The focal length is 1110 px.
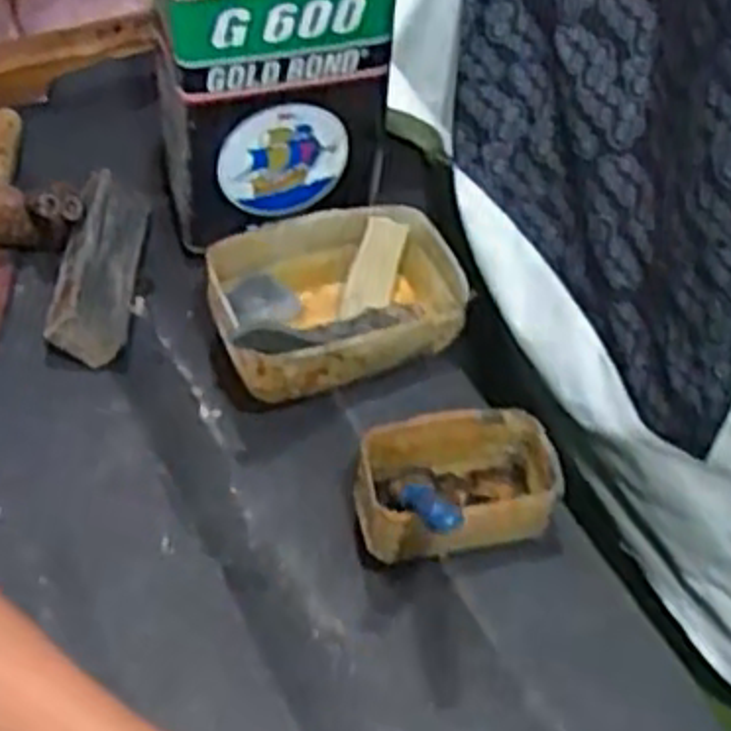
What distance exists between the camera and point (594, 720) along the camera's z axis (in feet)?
2.229

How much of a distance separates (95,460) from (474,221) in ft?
1.506

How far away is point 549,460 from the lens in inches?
28.71

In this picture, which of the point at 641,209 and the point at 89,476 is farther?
the point at 641,209

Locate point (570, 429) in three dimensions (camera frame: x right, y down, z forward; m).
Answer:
(0.186, 0.058, 1.008)

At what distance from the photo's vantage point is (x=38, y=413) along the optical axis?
786 millimetres

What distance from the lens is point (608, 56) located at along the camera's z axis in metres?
0.891

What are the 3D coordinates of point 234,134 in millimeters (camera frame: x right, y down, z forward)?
(-96, -169, 807)

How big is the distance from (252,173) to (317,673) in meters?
0.377

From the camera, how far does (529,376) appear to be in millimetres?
1032

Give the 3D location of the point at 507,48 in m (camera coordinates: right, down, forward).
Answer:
(0.130, -0.291, 1.013)

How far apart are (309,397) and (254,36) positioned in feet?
0.864

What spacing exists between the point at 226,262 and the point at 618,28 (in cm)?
36.4

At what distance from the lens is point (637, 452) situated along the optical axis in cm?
93.5

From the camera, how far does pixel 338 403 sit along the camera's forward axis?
2.713 feet

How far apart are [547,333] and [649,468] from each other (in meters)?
0.148

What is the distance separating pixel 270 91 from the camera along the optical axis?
802 mm

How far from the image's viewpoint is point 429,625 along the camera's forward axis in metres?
0.738

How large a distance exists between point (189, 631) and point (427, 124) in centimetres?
53.5
